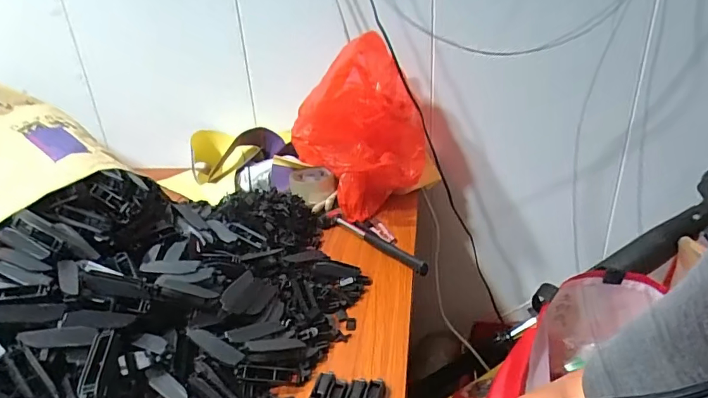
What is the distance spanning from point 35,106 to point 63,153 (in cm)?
17.9

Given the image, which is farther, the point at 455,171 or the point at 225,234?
the point at 455,171

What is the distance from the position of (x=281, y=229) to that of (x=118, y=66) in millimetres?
644

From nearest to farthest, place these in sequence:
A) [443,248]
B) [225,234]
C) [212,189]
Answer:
[225,234] < [212,189] < [443,248]

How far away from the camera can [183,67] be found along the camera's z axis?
1014 mm

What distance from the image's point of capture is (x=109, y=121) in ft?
3.98

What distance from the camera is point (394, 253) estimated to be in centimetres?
73.9

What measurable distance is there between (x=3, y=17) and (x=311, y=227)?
0.93 m

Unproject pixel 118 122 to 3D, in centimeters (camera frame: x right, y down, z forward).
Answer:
(-62.8, -20.3, 121.2)

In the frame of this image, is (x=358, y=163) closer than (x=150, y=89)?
Yes

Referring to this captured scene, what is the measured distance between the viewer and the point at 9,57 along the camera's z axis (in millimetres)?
1132

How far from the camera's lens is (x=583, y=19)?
3.096 feet

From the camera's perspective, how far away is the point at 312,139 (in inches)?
29.92

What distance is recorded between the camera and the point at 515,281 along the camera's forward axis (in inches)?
45.73

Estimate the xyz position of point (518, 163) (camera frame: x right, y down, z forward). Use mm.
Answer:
(403, -86, 1114)

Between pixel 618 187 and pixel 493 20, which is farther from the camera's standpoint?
pixel 618 187

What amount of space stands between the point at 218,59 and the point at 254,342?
0.65 metres

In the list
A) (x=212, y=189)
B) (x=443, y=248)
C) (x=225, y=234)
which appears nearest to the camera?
(x=225, y=234)

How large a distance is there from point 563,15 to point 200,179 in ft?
2.76

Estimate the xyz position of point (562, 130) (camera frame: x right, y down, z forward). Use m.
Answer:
(0.496, -0.163, 1.082)

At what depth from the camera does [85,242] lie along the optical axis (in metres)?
0.54

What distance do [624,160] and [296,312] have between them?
835 millimetres

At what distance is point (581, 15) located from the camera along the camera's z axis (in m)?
0.93
